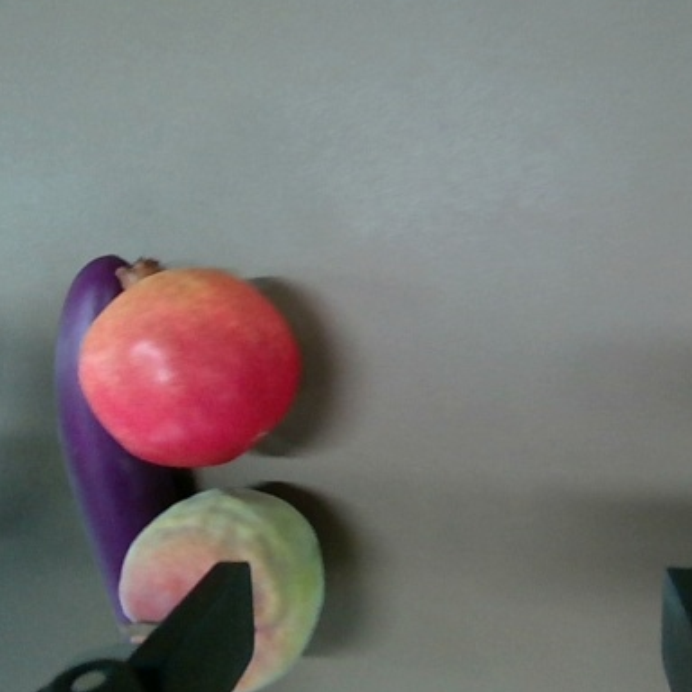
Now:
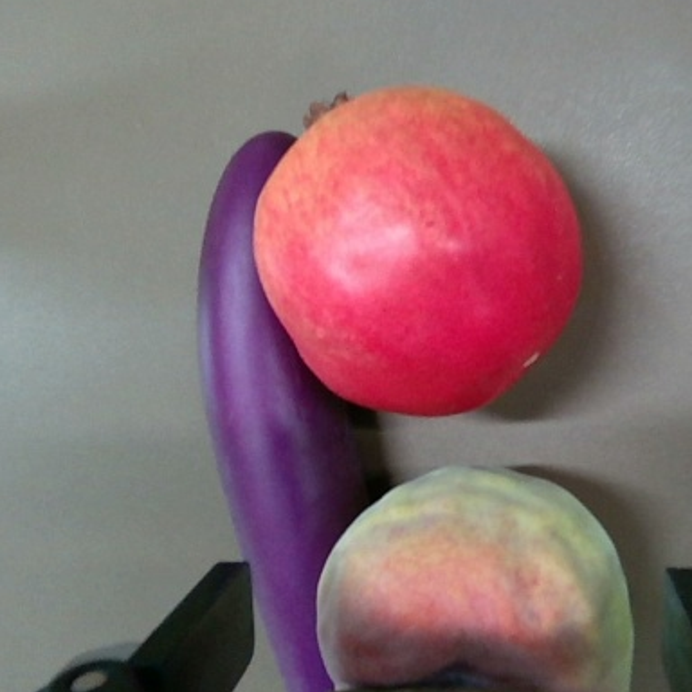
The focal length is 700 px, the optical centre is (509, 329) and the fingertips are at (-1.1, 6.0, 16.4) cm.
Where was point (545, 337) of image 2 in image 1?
[263, 427]
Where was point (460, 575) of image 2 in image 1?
[195, 563]
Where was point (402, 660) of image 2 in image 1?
[162, 608]
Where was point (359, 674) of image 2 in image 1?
[139, 615]
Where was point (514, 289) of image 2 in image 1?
[230, 410]
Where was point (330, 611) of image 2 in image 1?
[124, 580]
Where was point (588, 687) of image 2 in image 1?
[270, 623]
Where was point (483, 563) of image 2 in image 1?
[209, 556]
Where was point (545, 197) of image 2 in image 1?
[255, 352]
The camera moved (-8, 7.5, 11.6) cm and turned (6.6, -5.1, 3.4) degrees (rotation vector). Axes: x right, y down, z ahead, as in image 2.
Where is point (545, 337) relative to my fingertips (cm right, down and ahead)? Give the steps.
Same point in image 1: (263, 427)
Lens distortion: small
Corrected for the turn = (263, 427) rotated by (-6.6, 5.1, -3.4) degrees = (335, 520)
Shift in x = 335 − 545 = -210 px
Pixels from centre = 335 − 509 = -174 px
Depth = (focal length × move right − pixels from centre × move ahead) / shift = (700 × (-8) − (-174) × 11.6) / (-210) = (-5600 − (-2018.4)) / (-210) = -3581.6 / (-210) = 17.1 cm
Right of the camera = (x − centre x) × depth / focal length = (545 − 509) × 17.1 / 700 = 0.9 cm
Down from the camera = (y − centre y) × depth / focal length = (337 − 329) × 17.1 / 700 = 0.2 cm
Offset = (right, down, depth) − fingertips = (0.9, 0.2, 17.1) − (-1.1, 6.0, 16.4) = (2.0, -5.8, 0.7) cm
Between the fingers? no
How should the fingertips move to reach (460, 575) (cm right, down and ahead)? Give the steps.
Same point in image 1: (195, 563)
Lens distortion: small
Corrected for the turn = (195, 563) rotated by (-6.6, 5.1, -3.4) degrees = (271, 664)
Shift in x = 271 − 460 = -189 px
Pixels from centre = 271 − 509 = -238 px
Depth = (focal length × move right − pixels from centre × move ahead) / shift = (700 × (-8) − (-238) × 11.6) / (-189) = (-5600 − (-2760.8)) / (-189) = -2839.2 / (-189) = 15.0 cm
Right of the camera = (x − centre x) × depth / focal length = (460 − 509) × 15.0 / 700 = -1.1 cm
Down from the camera = (y − centre y) × depth / focal length = (575 − 329) × 15.0 / 700 = 5.3 cm
Offset = (right, down, depth) − fingertips = (-1.1, 5.3, 15.0) − (-1.1, 6.0, 16.4) = (0.0, -0.7, -1.4) cm
Between the fingers? yes
